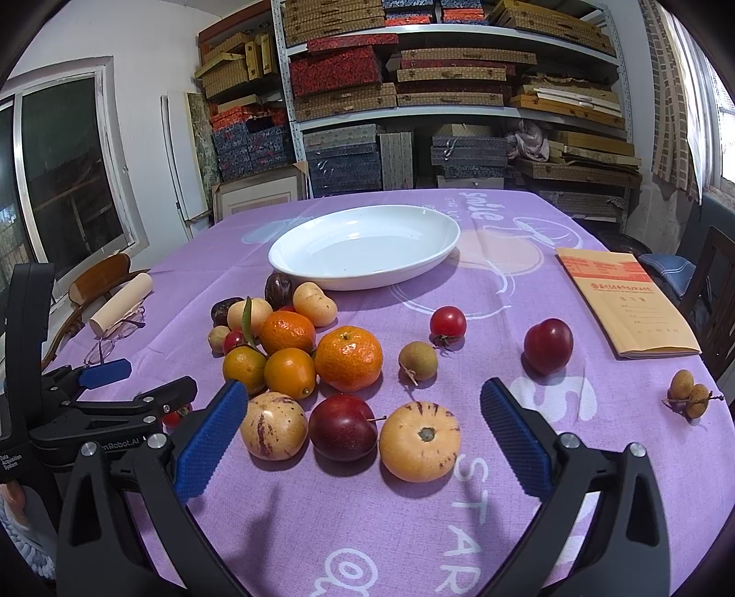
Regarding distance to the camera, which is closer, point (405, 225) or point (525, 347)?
point (525, 347)

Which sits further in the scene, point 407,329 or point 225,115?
point 225,115

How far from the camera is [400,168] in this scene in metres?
1.35

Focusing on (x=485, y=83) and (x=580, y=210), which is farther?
(x=580, y=210)

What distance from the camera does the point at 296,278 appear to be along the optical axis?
293 mm

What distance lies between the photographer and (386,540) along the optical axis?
108 mm

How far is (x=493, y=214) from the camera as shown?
1.624ft

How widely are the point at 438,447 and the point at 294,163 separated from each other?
1648 millimetres

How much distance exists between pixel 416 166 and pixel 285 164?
0.75m

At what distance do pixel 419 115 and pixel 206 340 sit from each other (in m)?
1.38

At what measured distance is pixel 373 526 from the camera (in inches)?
4.55

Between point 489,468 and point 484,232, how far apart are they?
378 mm

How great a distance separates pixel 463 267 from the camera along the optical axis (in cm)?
33.1

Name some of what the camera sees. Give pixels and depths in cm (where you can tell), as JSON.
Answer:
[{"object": "brown notebook", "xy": [627, 302]}, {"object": "tomato", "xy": [448, 321], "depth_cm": 21.5}, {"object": "plum", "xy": [549, 346], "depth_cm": 16.5}, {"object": "white oval plate", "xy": [440, 256], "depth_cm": 28.9}]

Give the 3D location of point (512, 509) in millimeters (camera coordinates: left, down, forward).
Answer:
(-82, 113, 107)

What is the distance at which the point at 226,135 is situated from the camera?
140.7 cm

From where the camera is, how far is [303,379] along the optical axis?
183mm

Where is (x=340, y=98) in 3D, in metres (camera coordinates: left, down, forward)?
(0.112, -1.017, 1.134)
